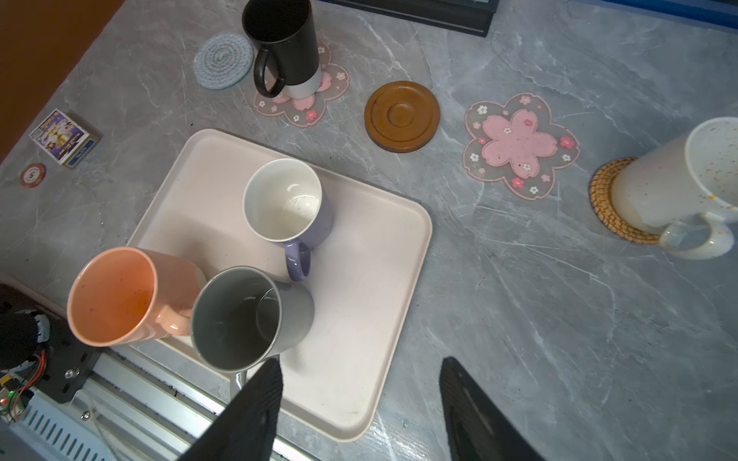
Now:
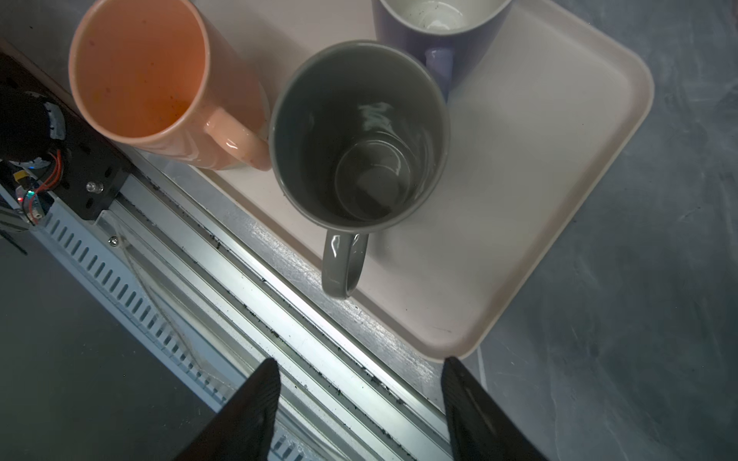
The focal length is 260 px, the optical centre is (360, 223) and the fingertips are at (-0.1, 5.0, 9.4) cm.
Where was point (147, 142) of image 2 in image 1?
[118, 341]
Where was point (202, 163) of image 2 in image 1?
[158, 336]
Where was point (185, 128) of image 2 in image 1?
[144, 323]
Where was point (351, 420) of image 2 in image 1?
out of view
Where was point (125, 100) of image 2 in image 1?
[103, 310]
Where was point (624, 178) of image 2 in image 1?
[437, 270]
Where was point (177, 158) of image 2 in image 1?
[139, 340]
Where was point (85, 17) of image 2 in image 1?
[79, 272]
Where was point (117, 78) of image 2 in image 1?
[98, 299]
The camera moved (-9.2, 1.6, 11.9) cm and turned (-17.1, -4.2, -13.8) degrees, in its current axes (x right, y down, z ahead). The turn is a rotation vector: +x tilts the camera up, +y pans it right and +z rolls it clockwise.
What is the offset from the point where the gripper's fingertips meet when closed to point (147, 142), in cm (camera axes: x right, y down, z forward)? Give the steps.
In image 1: (118, 341)
Lens distortion: small, but non-square pixels can throw off triangulation
Depth ≈ 14.8 cm
Right of the camera ≈ -12.2 cm
Down from the camera ≈ -4.3 cm
Offset = (right, down, depth) - fingertips = (-12.2, -4.3, 14.8) - (-0.1, 5.0, 9.4) = (-12.1, -9.3, 5.4) cm
Would the fingertips close on that exact spot? no
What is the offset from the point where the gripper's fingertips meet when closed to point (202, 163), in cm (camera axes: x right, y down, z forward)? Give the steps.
In image 1: (158, 336)
Lens distortion: small, but non-square pixels can throw off triangulation
Depth ≈ 19.6 cm
Right of the camera ≈ -11.9 cm
Down from the camera ≈ -4.2 cm
Offset = (right, down, depth) - fingertips = (-11.9, -4.2, 19.6) - (-0.1, 5.0, 9.4) = (-11.8, -9.2, 10.2) cm
Would the fingertips close on that exact spot? no
